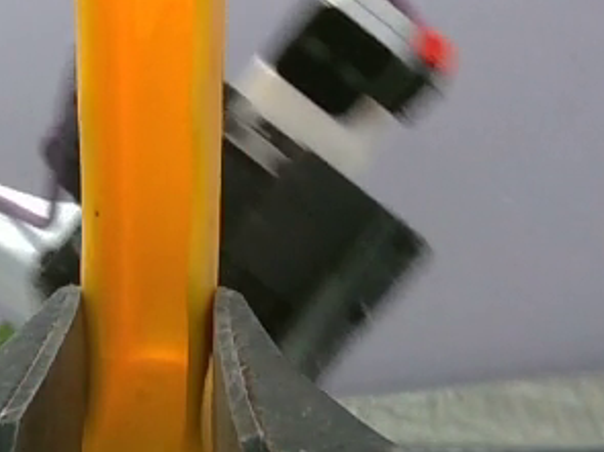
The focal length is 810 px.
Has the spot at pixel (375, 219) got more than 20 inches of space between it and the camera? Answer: no
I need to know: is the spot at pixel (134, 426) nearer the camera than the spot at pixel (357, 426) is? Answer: no
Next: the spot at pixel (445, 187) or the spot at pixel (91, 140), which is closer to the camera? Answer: the spot at pixel (91, 140)
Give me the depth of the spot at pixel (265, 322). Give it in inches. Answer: 11.9 inches
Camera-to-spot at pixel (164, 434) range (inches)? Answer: 5.3 inches
